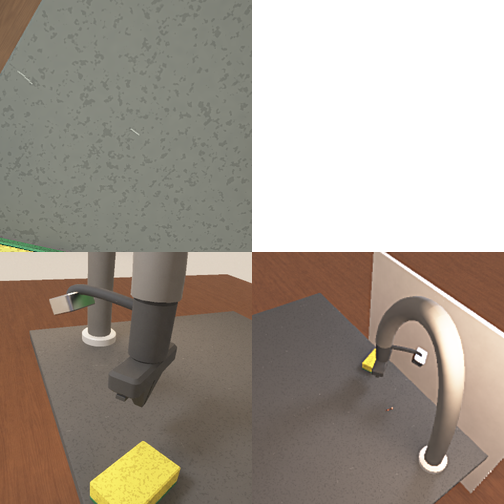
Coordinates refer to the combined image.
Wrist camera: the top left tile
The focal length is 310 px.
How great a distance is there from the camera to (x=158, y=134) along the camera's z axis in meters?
0.188

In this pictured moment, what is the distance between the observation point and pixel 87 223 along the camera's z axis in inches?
8.09

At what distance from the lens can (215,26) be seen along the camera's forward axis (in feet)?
0.562

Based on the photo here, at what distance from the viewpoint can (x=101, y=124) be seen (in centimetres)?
18.6

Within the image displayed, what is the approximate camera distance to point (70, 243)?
210 millimetres

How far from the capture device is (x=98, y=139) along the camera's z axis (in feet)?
0.618
